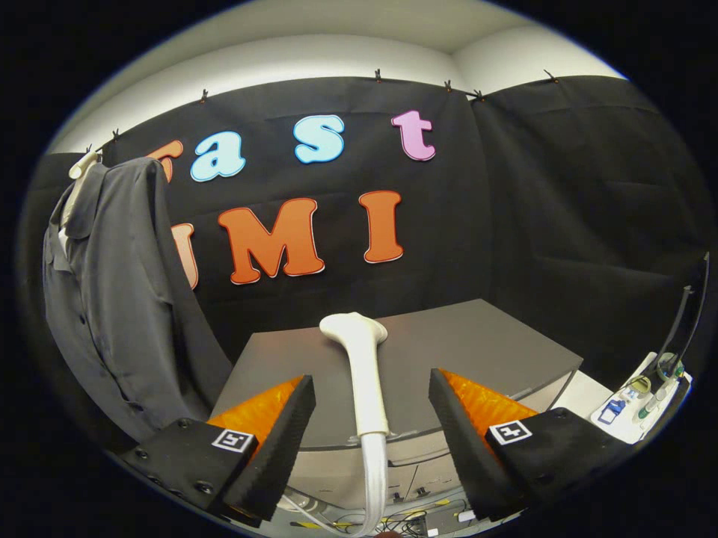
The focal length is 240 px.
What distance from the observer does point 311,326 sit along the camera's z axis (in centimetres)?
104.5

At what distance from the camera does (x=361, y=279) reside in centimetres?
107.4

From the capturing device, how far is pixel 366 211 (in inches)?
40.21

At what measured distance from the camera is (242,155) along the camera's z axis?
0.832 m

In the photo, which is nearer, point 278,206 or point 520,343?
point 520,343

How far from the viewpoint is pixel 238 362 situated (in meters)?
0.393

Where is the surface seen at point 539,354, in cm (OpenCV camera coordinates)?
(28.7, 15.4, 28.9)

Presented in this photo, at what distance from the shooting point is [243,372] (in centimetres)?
35.7

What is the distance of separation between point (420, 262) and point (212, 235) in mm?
944

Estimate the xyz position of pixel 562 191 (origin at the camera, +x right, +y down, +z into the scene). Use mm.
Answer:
(832, -385, 702)

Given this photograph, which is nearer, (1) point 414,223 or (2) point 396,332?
(2) point 396,332

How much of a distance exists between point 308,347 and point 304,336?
0.172ft

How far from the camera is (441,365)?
334 mm

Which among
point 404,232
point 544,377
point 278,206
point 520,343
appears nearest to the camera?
point 544,377

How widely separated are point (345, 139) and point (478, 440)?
113.4cm

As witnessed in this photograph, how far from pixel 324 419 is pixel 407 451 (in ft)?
0.379

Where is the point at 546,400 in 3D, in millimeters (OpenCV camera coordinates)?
(268, 216, 221)

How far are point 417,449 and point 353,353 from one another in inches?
7.26

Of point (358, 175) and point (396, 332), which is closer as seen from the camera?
point (396, 332)

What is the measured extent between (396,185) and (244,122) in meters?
0.776

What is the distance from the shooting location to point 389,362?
369 millimetres

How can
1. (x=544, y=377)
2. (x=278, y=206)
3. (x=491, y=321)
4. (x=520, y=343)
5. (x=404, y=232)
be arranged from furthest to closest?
1. (x=404, y=232)
2. (x=278, y=206)
3. (x=491, y=321)
4. (x=520, y=343)
5. (x=544, y=377)

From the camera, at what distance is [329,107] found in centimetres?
87.9
